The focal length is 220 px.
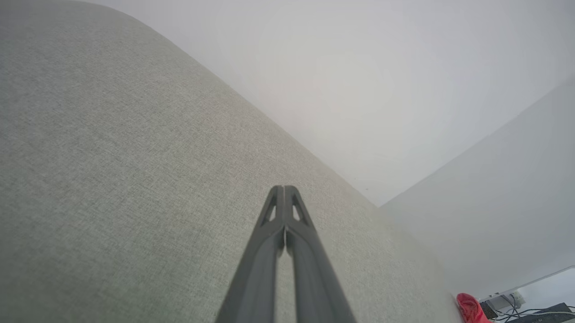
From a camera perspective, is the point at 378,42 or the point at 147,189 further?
the point at 378,42

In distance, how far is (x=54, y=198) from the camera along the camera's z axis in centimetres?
14.6

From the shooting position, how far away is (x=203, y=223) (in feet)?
0.672

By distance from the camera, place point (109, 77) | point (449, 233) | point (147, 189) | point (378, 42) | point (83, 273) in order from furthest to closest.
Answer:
point (449, 233)
point (378, 42)
point (109, 77)
point (147, 189)
point (83, 273)

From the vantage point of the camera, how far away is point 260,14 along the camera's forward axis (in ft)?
1.772

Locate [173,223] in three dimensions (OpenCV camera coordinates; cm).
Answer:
(-9.9, 4.5, 18.8)

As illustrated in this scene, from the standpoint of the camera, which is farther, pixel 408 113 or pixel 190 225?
pixel 408 113

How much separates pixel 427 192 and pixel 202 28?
90.9 centimetres

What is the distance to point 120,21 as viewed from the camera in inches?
14.60

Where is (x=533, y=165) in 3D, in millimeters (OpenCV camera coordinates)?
(805, -20, 679)

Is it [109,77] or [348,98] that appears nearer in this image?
[109,77]

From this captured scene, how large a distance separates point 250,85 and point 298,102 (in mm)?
148

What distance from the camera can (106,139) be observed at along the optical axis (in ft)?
0.637

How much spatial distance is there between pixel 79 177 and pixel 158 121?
0.350ft

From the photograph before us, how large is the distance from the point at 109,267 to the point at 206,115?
226 mm

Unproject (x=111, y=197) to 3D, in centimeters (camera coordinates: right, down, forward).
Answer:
(-14.0, 2.0, 17.0)

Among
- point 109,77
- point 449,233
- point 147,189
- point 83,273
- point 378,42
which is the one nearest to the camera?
point 83,273

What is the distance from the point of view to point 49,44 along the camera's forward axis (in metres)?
0.227

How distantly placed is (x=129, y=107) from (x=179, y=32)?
0.474 meters

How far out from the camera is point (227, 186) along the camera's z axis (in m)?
0.251

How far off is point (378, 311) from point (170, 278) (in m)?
0.262

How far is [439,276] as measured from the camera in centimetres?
52.4

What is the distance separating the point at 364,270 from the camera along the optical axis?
1.050ft
